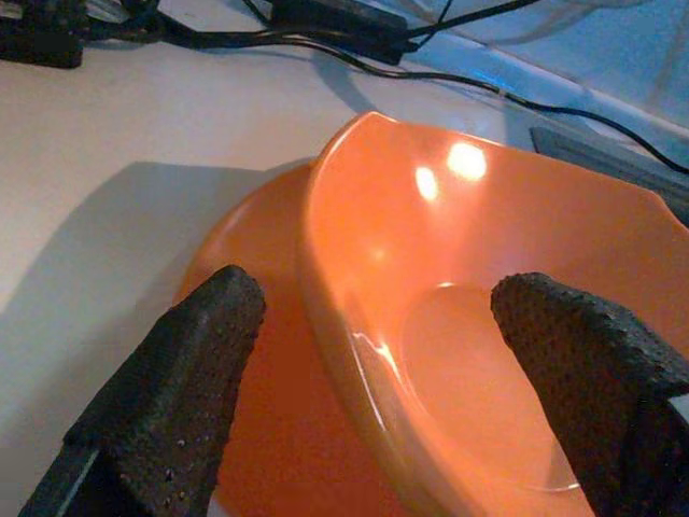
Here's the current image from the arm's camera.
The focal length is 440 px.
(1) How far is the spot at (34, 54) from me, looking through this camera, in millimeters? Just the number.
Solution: 226
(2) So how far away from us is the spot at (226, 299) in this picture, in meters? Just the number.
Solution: 0.085
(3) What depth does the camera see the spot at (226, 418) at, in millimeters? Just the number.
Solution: 80
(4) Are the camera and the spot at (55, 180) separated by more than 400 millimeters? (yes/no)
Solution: no
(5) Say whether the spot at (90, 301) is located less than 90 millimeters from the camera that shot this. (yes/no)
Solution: no
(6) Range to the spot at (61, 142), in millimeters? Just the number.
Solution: 196
